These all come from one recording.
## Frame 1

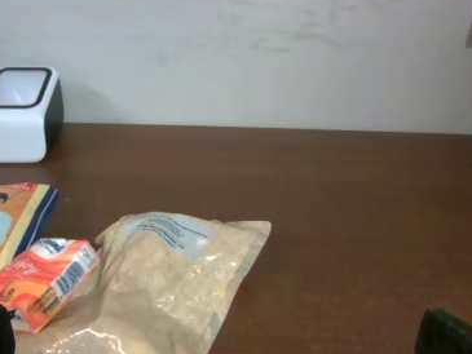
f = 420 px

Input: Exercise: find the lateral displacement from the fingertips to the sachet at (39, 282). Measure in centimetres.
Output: left 11.8 cm
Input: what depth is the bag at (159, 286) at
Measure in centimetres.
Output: 30.7 cm
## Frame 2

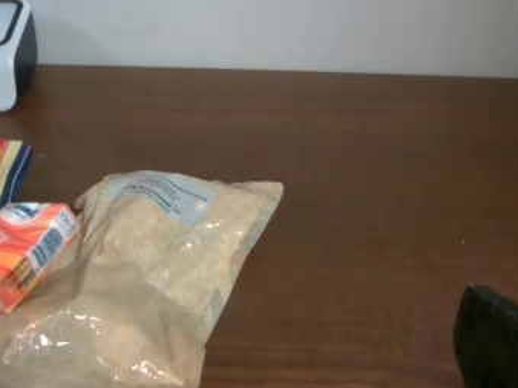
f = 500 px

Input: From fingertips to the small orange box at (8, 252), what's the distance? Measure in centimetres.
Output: 22.1 cm
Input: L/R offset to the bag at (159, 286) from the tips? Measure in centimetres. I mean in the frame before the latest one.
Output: left 4.1 cm
